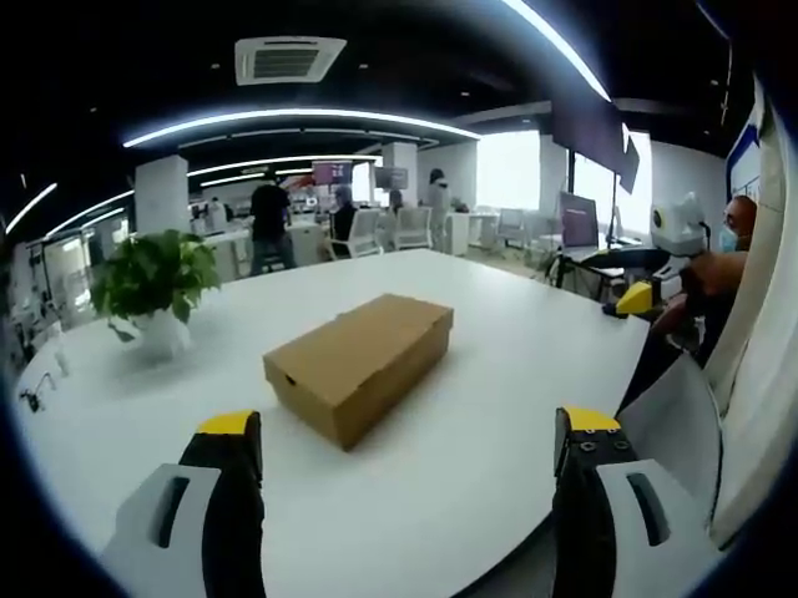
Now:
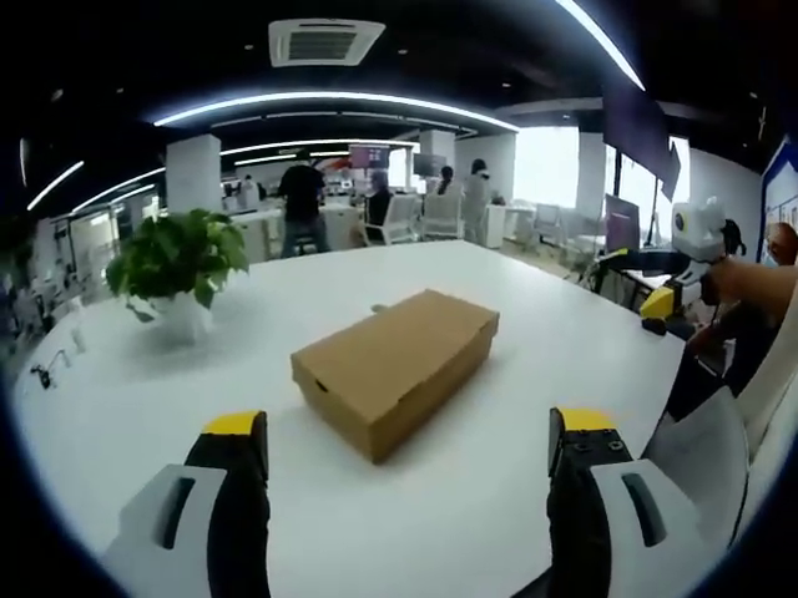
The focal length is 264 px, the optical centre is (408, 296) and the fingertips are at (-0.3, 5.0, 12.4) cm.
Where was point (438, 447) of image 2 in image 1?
[403, 433]
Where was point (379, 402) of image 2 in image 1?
[341, 389]
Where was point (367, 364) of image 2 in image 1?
[330, 358]
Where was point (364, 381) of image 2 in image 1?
[328, 372]
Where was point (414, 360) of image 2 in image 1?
[372, 352]
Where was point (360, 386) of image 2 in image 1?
[325, 376]
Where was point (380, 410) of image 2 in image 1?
[343, 395]
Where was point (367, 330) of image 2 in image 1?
[329, 331]
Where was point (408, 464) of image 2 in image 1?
[376, 449]
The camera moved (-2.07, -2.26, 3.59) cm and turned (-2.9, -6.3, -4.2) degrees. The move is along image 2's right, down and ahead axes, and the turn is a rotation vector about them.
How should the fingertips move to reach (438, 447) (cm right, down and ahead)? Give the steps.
Same point in image 1: (403, 433)
Lens distortion: too large to triangulate
Depth by eye ≈ 29.1 cm
Right of the camera ≈ 3.7 cm
Down from the camera ≈ 19.0 cm
Offset = (right, down, depth) − fingertips = (3.7, 19.0, 29.1) − (-0.3, 5.0, 12.4) = (4.0, 14.0, 16.7) cm
Would the fingertips close on that exact spot? no
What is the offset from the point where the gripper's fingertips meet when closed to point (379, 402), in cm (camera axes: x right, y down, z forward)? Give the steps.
Same point in image 1: (341, 389)
Lens distortion: small
Corrected for the turn = (341, 389) rotated by (2.9, 6.3, 4.2) degrees = (366, 368)
Shift in y = 368 − 402 = -34 px
Pixels from centre = 368 − 296 = 72 px
Depth = (focal length × move down − pixels from centre × move ahead) ÷ shift = (264 × (-2.26) − 72 × 3.59) ÷ (-34) = (-596.64 − 258.48) ÷ (-34) = -855.12 ÷ (-34) = 25.2 cm
Right of the camera ≈ -3.0 cm
Down from the camera ≈ 10.7 cm
Offset = (right, down, depth) − fingertips = (-3.0, 10.7, 25.2) − (-0.3, 5.0, 12.4) = (-2.7, 5.7, 12.8) cm
Would the fingertips close on that exact spot? no
